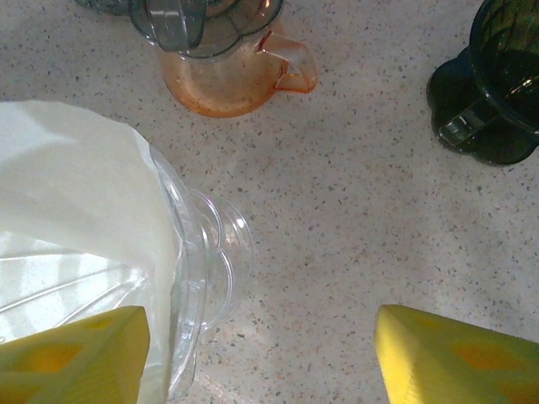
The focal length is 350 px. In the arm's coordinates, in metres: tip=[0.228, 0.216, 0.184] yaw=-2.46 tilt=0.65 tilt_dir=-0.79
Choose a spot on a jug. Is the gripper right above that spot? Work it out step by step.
Jug: pixel (228, 54)
Going straight down, the gripper lands at: (277, 282)
Gap right in the picture: about -0.023 m
Gap up in the picture: about 0.132 m
Picture right, in the arm's axes = (cos(yaw), sin(yaw)) = (cos(-2.46), sin(-2.46)) = (-0.777, -0.630)
Picture up, in the arm's axes = (-sin(yaw), cos(yaw)) = (0.630, -0.777)
Move = gap right * picture right + gap up * picture up = -0.023 * (-0.777, -0.630) + 0.132 * (0.630, -0.777) = (0.101, -0.088) m
Goal = tip + move = (0.228, 0.216) + (0.101, -0.088) = (0.329, 0.128) m
Distance to move = sqrt(0.101^2 + (-0.088)^2) = 0.134 m
Lined up (within 0.02 m)? 0.134 >= 0.02, so no
